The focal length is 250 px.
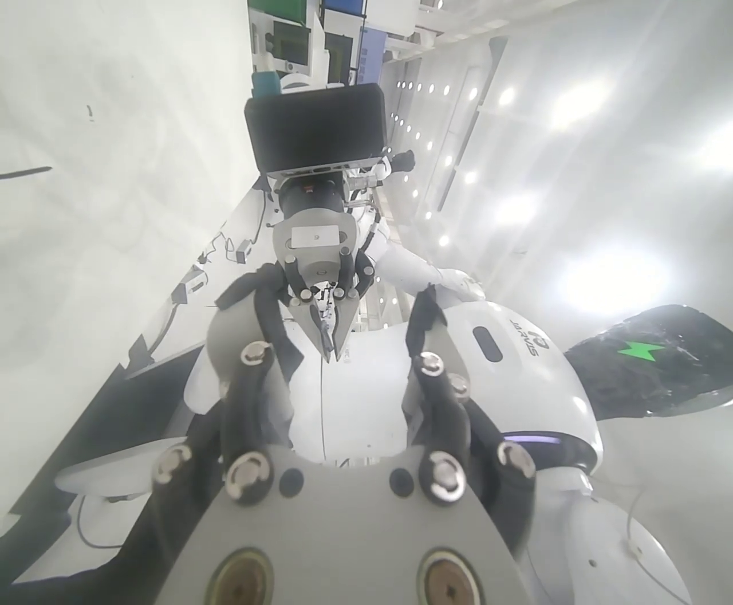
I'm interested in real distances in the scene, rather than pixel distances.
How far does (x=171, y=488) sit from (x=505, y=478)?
0.267 feet

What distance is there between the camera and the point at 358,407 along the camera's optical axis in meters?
0.373

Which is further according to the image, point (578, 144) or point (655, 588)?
point (578, 144)

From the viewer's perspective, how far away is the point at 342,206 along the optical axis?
0.760 feet

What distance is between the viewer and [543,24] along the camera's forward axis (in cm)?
408.3

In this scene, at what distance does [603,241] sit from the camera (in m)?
3.619

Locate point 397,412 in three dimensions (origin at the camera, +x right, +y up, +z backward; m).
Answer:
(0.065, -0.163, -0.372)

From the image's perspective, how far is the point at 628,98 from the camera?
131.10 inches

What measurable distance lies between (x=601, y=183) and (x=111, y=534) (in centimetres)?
560.3

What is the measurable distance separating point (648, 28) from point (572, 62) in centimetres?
78.0

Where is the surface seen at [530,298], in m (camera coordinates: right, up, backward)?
(3.151, 0.039, -4.525)

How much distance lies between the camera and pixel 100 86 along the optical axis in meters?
0.225

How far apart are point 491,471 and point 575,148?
553.7 cm

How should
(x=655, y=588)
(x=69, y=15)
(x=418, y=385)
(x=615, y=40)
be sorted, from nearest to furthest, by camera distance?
1. (x=418, y=385)
2. (x=69, y=15)
3. (x=655, y=588)
4. (x=615, y=40)

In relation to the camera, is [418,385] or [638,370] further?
[638,370]

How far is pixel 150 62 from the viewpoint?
0.910 ft

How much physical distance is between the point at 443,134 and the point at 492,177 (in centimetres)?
167.8

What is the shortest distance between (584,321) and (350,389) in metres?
4.893

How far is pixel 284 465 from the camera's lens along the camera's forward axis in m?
0.062

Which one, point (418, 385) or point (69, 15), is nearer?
point (418, 385)

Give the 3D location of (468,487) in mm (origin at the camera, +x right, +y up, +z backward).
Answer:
(27, -43, -59)

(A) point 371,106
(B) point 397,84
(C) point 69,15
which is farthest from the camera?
(B) point 397,84

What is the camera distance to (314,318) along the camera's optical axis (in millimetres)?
189
